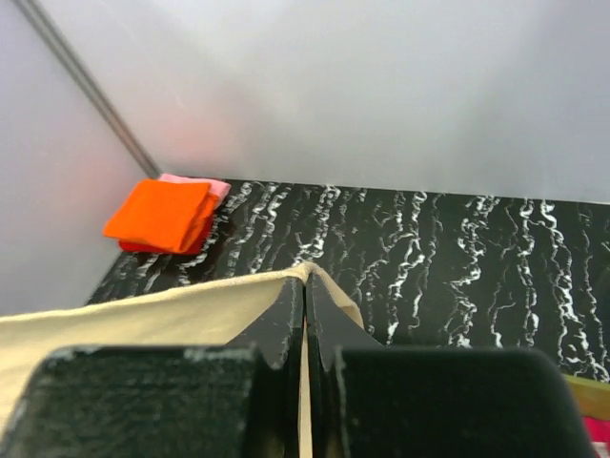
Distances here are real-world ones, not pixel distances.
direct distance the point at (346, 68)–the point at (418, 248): 38.1 cm
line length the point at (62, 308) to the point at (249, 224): 49.8 cm
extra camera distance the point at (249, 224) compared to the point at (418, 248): 14.9 cm
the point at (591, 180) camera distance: 70.4 cm
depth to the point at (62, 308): 90.0 cm
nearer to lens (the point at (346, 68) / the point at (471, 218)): the point at (346, 68)
